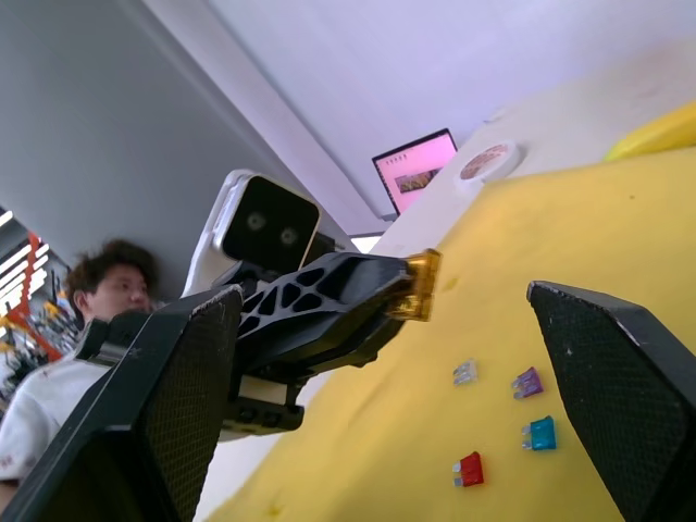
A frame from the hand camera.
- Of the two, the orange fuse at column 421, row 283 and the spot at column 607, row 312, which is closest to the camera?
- The spot at column 607, row 312.
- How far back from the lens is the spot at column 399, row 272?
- About 11.0 cm.
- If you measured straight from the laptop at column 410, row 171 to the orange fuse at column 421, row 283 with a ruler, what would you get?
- About 113.2 cm.
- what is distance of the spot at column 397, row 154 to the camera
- About 120.4 cm.
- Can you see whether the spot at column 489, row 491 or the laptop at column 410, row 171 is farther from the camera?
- The laptop at column 410, row 171.
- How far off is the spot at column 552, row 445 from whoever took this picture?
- About 23.4 cm.
